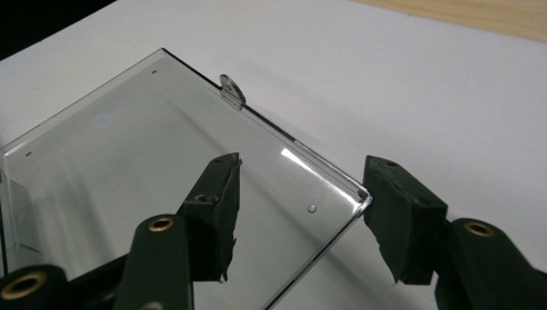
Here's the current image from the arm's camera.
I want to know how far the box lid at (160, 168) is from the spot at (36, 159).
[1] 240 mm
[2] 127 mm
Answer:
[2]
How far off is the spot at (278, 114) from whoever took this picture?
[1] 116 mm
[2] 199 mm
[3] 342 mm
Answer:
[2]
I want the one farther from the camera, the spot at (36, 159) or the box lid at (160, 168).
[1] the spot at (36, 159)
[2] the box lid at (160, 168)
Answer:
[1]
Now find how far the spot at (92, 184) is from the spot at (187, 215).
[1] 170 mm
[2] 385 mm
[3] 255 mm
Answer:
[1]
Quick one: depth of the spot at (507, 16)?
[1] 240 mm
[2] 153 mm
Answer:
[1]
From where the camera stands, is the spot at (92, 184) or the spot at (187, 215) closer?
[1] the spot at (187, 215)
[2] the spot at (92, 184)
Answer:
[1]
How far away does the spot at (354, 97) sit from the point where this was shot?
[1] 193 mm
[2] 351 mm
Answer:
[1]
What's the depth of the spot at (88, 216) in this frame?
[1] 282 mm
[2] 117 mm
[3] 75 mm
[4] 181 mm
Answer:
[4]
